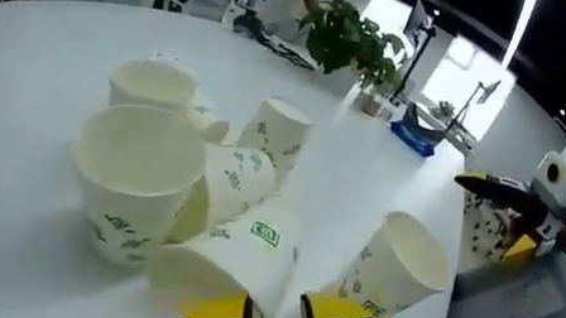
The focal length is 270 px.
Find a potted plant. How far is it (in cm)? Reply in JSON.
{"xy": [346, 41], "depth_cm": 72.6}
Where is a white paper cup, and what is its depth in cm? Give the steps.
Pixel: (276, 131)
Opposite edges: (249, 123), (298, 155)
Span in the image = sqrt((298 - 249)**2 + (155 - 123)**2) = 59 px
Real span ~ 5.5 cm
Distance from the camera = focal length * real span / span in the image = 270 * 5.5 / 59 = 25.2 cm
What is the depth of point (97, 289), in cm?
12.6
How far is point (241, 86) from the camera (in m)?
0.511
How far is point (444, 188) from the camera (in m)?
0.629
